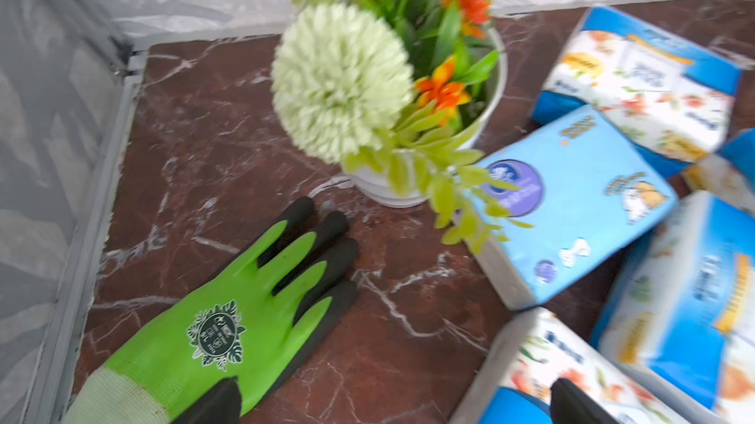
> Sideways move to line up with the floral tissue pack at pixel column 662, row 87, please.
A. left 0.21 m
B. right 0.21 m
B.
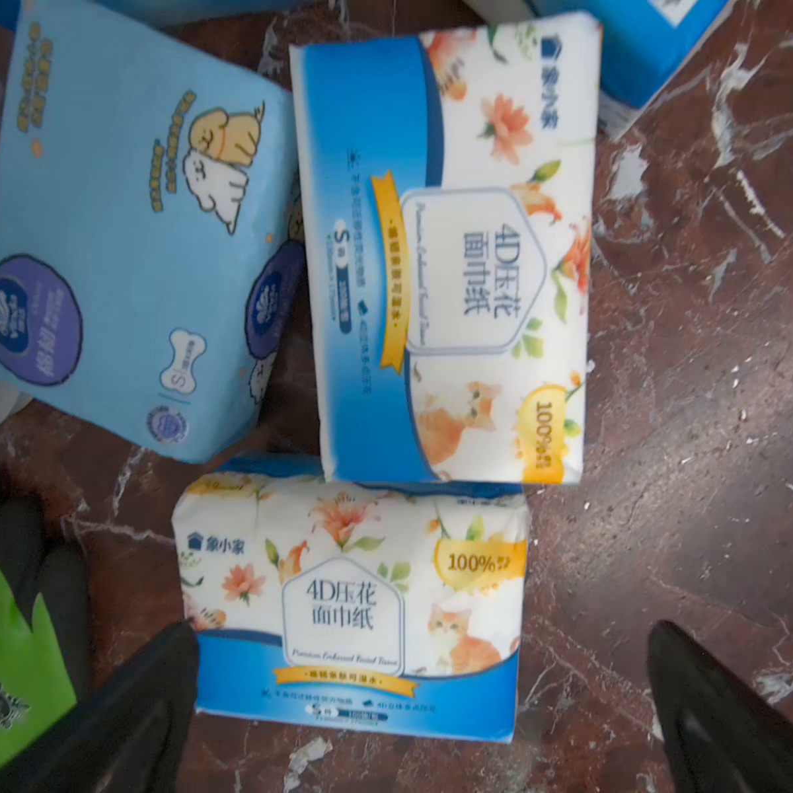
> Sideways move to line up with the floral pack at pixel column 353, row 590, please.
A. right 0.03 m
B. left 0.03 m
B.
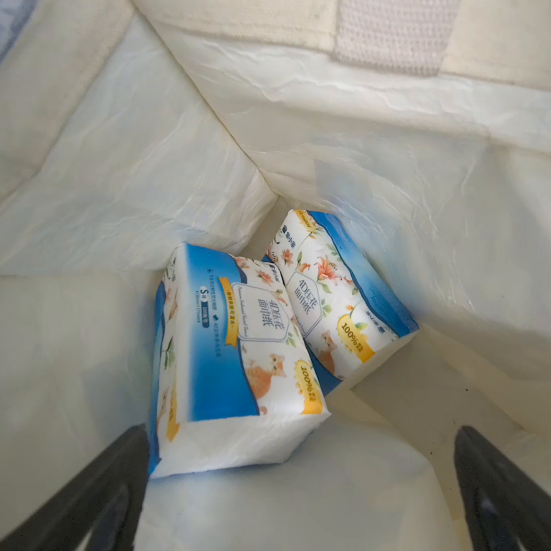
> Sideways move to line up with the tissue pack at pixel column 238, row 402, please.
A. right 0.04 m
B. left 0.04 m
B.
